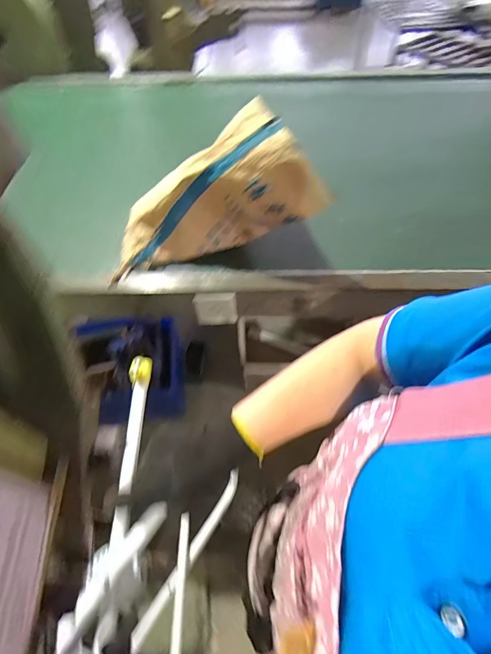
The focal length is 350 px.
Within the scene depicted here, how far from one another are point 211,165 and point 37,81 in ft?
3.094

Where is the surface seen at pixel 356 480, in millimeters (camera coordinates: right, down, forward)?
(68, 94, 216)

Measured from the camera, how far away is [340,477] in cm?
23.5

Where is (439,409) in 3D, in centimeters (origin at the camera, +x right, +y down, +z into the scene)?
(11.6, 4.9, 21.1)

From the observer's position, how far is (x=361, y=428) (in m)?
0.258

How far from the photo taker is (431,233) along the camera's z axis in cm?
91.1

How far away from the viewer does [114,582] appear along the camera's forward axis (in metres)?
0.333

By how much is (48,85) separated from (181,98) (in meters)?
0.437

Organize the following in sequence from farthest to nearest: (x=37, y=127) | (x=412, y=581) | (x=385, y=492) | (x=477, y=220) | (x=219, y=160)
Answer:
(x=37, y=127) → (x=477, y=220) → (x=219, y=160) → (x=385, y=492) → (x=412, y=581)

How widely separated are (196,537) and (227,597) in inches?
23.93

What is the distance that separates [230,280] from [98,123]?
974 millimetres

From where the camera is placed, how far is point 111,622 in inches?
12.03

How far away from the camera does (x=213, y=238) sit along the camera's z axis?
80.0 centimetres

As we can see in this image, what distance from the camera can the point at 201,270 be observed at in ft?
2.573

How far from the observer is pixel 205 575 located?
45.51 inches

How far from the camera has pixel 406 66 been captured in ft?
7.070

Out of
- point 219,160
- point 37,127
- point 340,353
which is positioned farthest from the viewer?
point 37,127

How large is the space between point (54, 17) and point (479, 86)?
1561mm

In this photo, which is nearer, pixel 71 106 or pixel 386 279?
pixel 386 279

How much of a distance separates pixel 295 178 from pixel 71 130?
101.1 centimetres

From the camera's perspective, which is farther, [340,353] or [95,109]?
[95,109]

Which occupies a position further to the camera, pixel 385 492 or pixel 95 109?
pixel 95 109

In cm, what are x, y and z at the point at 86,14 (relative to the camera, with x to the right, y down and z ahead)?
(-76.5, -150.0, 169.4)
